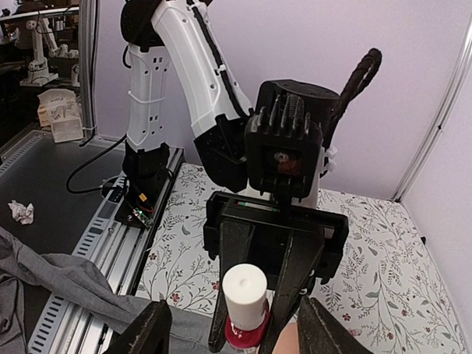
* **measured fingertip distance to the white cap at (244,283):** 2 centimetres.
